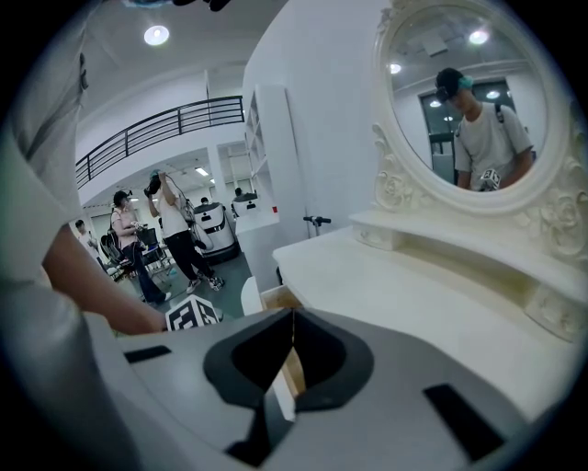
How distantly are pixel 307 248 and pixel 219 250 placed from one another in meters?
2.377

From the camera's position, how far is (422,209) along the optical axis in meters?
0.331

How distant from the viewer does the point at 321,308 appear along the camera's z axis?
0.249 m

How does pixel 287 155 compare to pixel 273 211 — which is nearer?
pixel 287 155

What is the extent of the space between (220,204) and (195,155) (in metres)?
1.691

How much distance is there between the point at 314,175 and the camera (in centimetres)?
88.5

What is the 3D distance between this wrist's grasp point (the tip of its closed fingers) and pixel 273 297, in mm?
347

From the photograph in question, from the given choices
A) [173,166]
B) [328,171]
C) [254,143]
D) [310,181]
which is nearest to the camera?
[328,171]

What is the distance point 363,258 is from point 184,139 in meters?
3.921

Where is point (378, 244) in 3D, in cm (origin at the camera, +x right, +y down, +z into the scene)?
(26.7, 2.1, 40.7)

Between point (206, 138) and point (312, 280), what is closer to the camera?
point (312, 280)

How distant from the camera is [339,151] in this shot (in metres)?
0.612

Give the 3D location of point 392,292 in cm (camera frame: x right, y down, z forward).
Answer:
(20.2, 11.5, 24.1)

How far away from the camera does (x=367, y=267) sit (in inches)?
13.47

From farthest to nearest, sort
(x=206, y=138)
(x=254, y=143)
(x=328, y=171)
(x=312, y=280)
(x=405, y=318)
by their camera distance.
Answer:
1. (x=206, y=138)
2. (x=254, y=143)
3. (x=328, y=171)
4. (x=312, y=280)
5. (x=405, y=318)

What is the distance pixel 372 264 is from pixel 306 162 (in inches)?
34.02

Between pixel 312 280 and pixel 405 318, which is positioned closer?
pixel 405 318

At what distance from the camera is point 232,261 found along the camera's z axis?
2.350 meters

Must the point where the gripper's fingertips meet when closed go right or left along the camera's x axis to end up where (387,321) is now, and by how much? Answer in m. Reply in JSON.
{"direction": "right", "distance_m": 0.163}

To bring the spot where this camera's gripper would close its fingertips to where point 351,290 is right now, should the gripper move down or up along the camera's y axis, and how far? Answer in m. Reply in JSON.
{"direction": "down", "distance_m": 0.062}

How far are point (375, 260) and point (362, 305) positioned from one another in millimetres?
173

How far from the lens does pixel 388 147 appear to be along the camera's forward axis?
1.189ft

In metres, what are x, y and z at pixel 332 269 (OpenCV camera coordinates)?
(0.102, 0.089, 0.367)

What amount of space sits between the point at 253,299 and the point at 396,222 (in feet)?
1.526

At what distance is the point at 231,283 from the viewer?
171.8 centimetres

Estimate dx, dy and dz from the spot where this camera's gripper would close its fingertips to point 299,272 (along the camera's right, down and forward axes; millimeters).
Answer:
(18, 46, 276)

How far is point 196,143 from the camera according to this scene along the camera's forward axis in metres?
2.332
